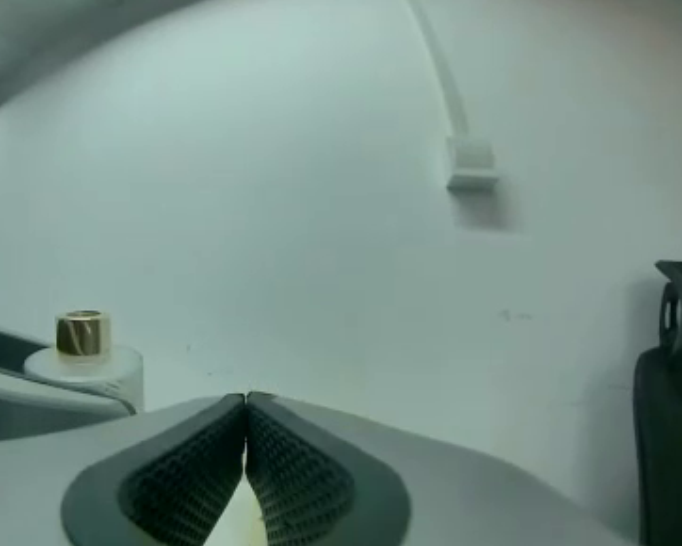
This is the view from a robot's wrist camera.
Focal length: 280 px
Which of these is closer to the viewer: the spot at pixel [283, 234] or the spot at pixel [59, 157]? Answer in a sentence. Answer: The closer one is the spot at pixel [283, 234].
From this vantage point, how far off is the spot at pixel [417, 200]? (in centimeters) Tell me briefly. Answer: 50.5 centimeters or so.
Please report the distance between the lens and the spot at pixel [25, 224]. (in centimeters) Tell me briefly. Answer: 56.1 centimeters or so.
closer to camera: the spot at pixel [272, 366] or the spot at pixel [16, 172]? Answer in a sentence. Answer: The nearer one is the spot at pixel [272, 366].
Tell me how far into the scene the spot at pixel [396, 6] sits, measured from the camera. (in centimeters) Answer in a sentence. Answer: That's 61.2 centimeters.
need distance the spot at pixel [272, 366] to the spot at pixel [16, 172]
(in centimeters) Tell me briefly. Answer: Around 131.5 centimeters.
